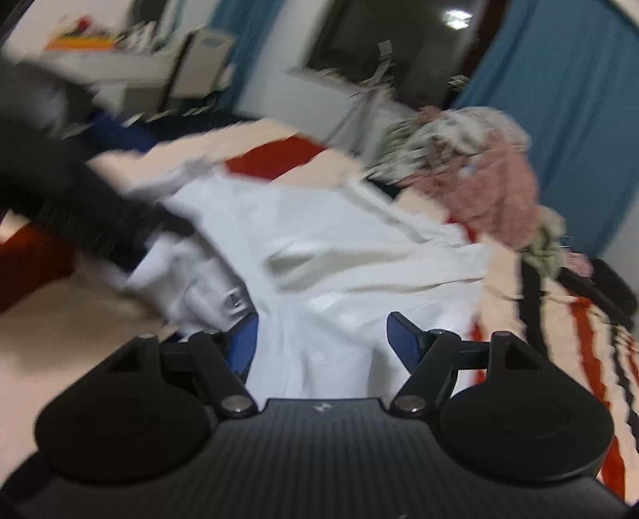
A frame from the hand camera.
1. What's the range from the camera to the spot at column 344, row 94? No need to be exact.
1.6 m
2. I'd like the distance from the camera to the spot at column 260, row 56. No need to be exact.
1.6 m
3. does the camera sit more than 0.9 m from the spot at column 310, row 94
yes
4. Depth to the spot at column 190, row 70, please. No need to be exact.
1.1 m
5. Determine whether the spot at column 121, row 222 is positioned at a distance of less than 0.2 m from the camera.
yes
